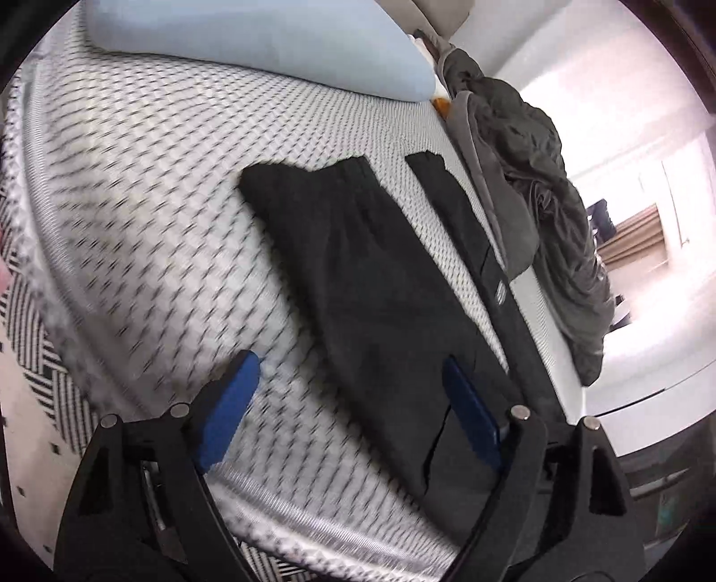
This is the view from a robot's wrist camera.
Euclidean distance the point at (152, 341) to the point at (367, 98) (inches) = 15.3
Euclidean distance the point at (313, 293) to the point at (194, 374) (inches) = 2.9
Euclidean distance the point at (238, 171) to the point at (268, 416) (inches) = 5.3
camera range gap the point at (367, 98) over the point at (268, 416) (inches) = 8.3
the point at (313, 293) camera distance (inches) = 5.7
